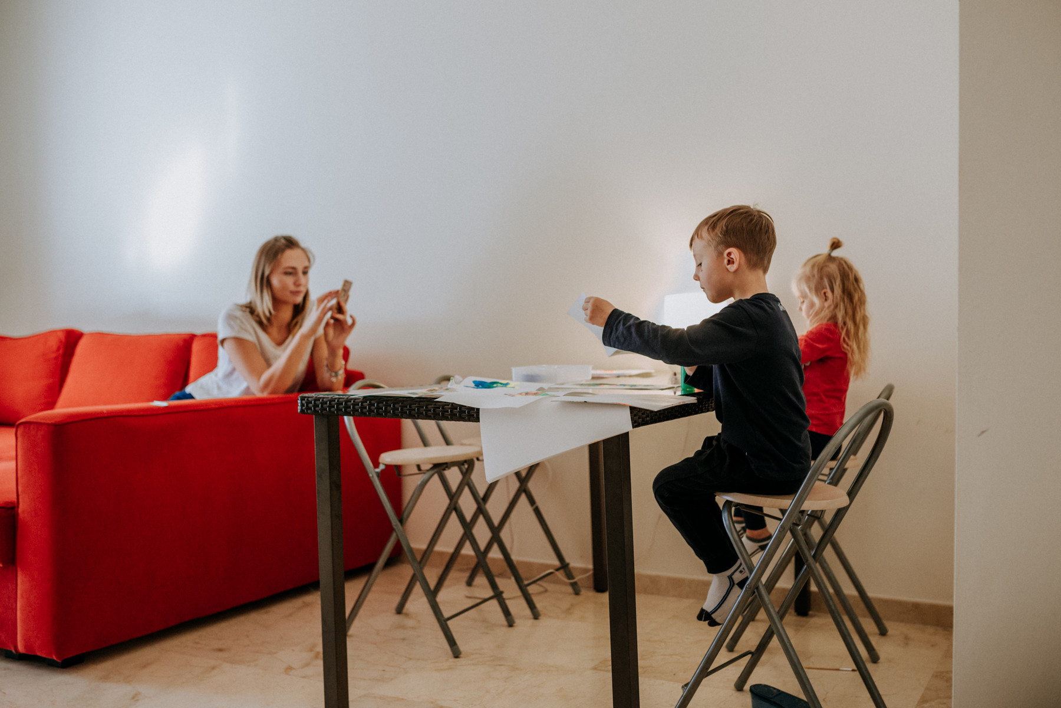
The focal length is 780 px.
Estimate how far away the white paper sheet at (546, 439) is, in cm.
139.8
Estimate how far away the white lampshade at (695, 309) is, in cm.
227.0
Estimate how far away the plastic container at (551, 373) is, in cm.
202.9
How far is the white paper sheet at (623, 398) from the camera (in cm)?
143.2
